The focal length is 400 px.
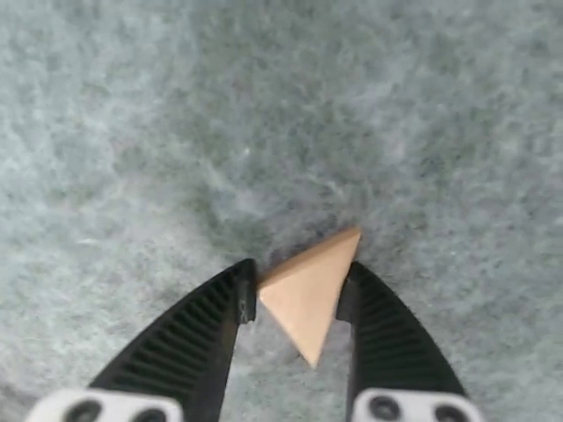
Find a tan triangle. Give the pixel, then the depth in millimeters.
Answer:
[308,299], 109 millimeters

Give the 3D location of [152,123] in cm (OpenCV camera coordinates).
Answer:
(-3.6, -2.3, 10.4)

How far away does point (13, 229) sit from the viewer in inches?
4.71

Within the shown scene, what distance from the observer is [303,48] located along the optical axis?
0.094 metres

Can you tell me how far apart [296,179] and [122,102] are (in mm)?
49

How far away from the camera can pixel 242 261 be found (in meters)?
0.115

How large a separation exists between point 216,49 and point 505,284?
0.102 meters

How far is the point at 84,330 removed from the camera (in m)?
0.132

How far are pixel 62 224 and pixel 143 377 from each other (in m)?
0.060

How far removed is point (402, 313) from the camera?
3.91 inches

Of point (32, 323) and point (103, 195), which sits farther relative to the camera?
point (32, 323)

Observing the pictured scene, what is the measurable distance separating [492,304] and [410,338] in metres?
0.041

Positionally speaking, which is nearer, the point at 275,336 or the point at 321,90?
the point at 321,90

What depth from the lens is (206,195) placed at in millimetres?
110

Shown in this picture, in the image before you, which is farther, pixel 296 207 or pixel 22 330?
pixel 22 330

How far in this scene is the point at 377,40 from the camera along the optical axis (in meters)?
0.093

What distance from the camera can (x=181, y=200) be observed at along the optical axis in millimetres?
111

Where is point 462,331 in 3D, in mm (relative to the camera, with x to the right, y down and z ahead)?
(53, 37, 123)
